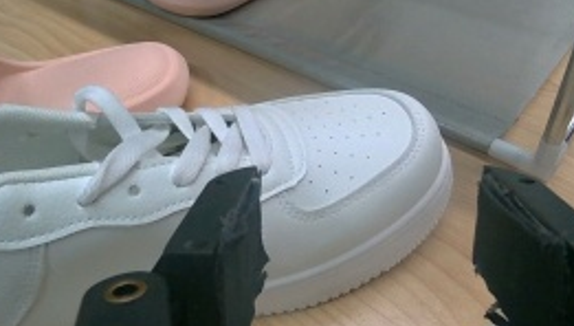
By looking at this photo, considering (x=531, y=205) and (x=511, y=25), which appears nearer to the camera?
(x=531, y=205)

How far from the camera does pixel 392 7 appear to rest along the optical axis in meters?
0.389

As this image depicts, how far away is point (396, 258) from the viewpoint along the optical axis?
0.220 meters

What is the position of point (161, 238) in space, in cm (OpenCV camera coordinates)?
(-4.4, 2.7, 17.3)

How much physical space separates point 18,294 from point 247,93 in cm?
21.1

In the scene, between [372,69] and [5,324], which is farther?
[372,69]

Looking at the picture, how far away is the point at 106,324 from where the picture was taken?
63 millimetres

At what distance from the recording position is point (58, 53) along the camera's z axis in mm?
416

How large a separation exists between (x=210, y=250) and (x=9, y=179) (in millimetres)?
107

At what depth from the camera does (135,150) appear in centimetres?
17.1

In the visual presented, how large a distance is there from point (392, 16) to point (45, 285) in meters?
0.314

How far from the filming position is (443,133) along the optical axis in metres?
0.284

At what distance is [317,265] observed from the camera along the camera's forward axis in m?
0.202

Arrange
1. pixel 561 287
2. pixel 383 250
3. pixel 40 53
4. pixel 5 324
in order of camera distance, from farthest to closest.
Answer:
pixel 40 53
pixel 383 250
pixel 5 324
pixel 561 287

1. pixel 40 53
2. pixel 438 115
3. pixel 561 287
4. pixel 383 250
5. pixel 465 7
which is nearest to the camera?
pixel 561 287

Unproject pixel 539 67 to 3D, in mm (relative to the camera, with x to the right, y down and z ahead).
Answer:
(172, -65, 312)

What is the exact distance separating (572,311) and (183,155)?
5.59 inches

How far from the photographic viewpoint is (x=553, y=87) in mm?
298

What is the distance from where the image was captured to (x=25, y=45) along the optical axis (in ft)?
1.419

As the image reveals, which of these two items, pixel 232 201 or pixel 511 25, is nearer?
pixel 232 201

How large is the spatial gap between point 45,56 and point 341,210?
0.330 m

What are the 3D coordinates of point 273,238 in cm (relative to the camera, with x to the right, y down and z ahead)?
(-0.5, 3.0, 19.2)

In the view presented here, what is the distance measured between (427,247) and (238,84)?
7.29 inches
